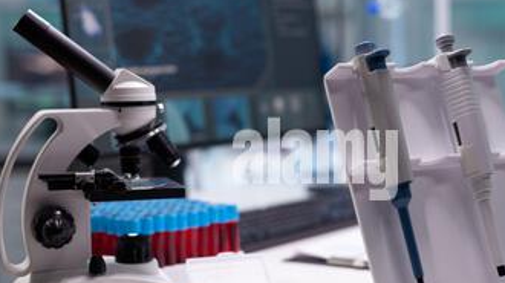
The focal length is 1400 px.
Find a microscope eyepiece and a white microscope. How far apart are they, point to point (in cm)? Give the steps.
Microscope eyepiece: pixel (65, 51), depth: about 139.3 cm
White microscope: pixel (74, 191), depth: about 137.4 cm
Difference in the image plane: about 14.1 cm
Depth difference = 139.3 - 137.4 = 1.9 cm
Straight-line distance = sqrt(difference in the image plane^2 + depth difference^2) = sqrt(14.1^2 + 1.9^2) = 14.2 cm
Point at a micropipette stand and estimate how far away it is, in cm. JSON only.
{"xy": [450, 230], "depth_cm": 133.2}
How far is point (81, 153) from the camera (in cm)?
137.7
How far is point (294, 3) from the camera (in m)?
1.963
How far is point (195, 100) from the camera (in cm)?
175.5
